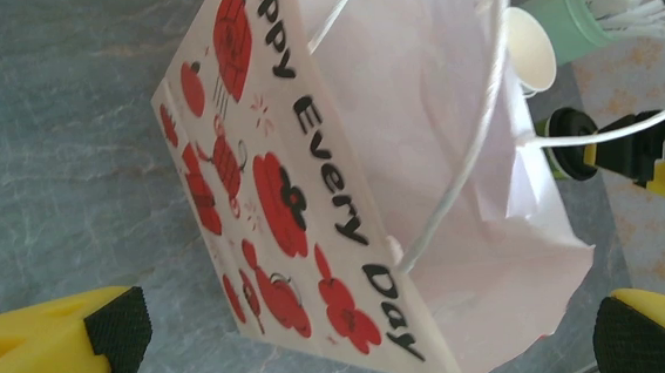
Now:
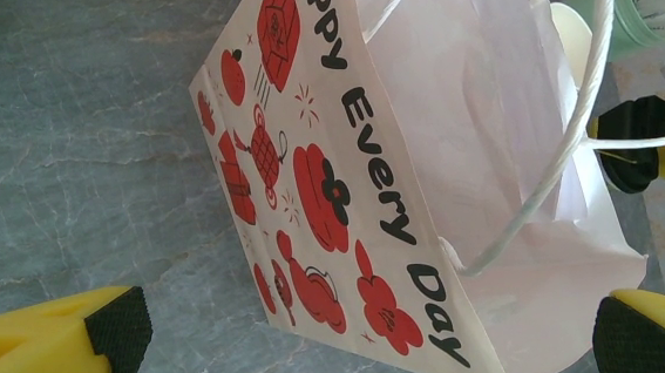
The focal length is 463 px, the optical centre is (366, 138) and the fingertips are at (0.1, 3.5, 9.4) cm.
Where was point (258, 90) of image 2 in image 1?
[217, 101]
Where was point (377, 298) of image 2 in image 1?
[337, 300]
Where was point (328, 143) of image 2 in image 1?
[284, 151]
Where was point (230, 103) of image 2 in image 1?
[191, 115]
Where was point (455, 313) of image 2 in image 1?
[408, 310]
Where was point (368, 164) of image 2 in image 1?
[321, 170]
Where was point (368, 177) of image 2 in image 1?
[322, 182]
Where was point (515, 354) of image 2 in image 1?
[472, 347]
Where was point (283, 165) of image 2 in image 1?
[244, 174]
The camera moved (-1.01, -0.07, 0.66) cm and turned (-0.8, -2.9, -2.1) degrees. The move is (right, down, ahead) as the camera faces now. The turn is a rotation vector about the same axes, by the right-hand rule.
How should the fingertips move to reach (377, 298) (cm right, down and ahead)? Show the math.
Same point in image 1: (337, 300)
Lens distortion: small
Without the rotation = (337, 300) rotated by (0.8, 2.9, 2.1) degrees = (355, 292)
Parallax in x = 355 - 377 = -22 px
Pixels from centre = 355 - 366 = -11 px
Depth = (focal length * move right - pixels from centre * move ahead) / parallax = (463 * (-1.01) - (-11) * 0.66) / (-22) = (-467.63 - (-7.26)) / (-22) = -460.37 / (-22) = 20.9 cm
Right of the camera = (x - centre x) * depth / focal length = (377 - 366) * 20.9 / 463 = 0.5 cm
Down from the camera = (y - centre y) * depth / focal length = (298 - 138) * 20.9 / 463 = 7.2 cm
Offset = (right, down, depth) - fingertips = (0.5, 7.2, 20.9) - (0.1, 3.5, 9.4) = (0.4, 3.7, 11.5) cm
Would the fingertips close on that exact spot? no
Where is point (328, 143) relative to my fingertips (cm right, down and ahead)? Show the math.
Same point in image 1: (284, 151)
Lens distortion: small
Without the rotation = (284, 151) rotated by (0.8, 2.9, 2.1) degrees = (308, 142)
Parallax in x = 308 - 328 = -20 px
Pixels from centre = 308 - 366 = -58 px
Depth = (focal length * move right - pixels from centre * move ahead) / parallax = (463 * (-1.01) - (-58) * 0.66) / (-20) = (-467.63 - (-38.28)) / (-20) = -429.35 / (-20) = 21.5 cm
Right of the camera = (x - centre x) * depth / focal length = (328 - 366) * 21.5 / 463 = -1.8 cm
Down from the camera = (y - centre y) * depth / focal length = (143 - 138) * 21.5 / 463 = 0.2 cm
Offset = (right, down, depth) - fingertips = (-1.8, 0.2, 21.5) - (0.1, 3.5, 9.4) = (-1.9, -3.3, 12.1) cm
Would the fingertips close on that exact spot? no
